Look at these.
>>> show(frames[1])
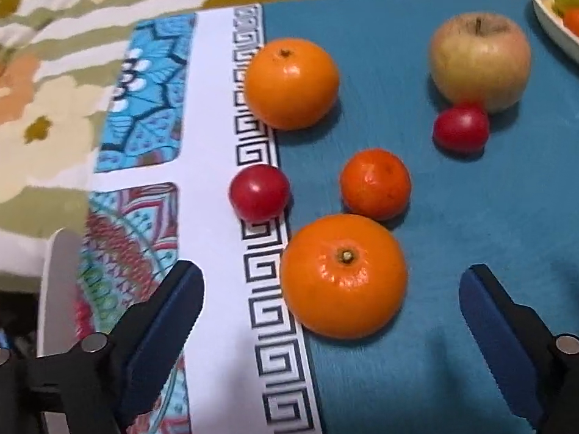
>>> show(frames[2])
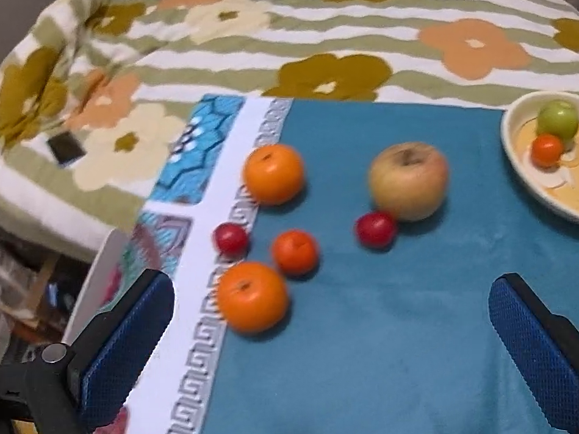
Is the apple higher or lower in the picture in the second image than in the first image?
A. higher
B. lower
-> B
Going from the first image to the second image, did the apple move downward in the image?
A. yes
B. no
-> A
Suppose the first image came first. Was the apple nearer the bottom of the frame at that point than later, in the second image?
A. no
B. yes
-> A
